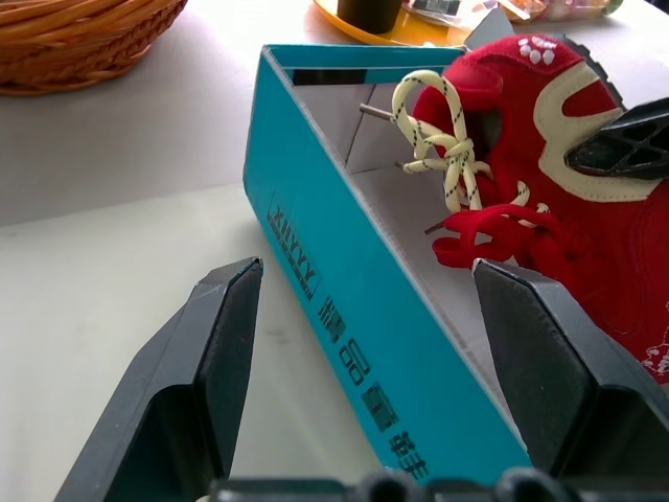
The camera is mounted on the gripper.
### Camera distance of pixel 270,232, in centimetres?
21.9

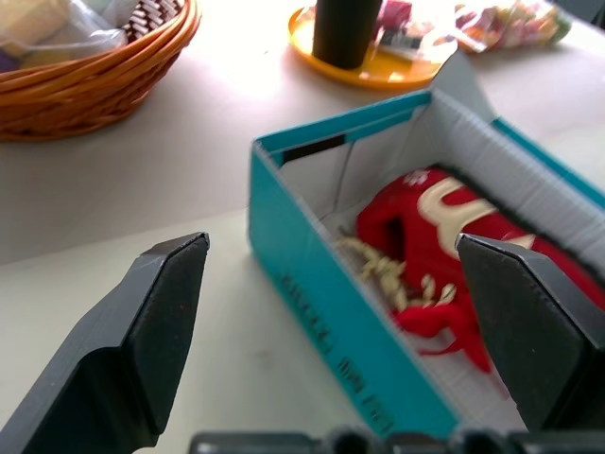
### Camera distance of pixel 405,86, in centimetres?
38.5

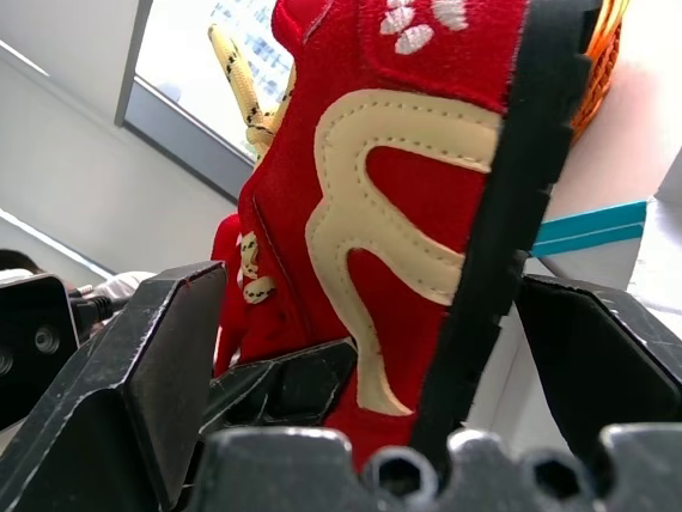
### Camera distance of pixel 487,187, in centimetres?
7.9

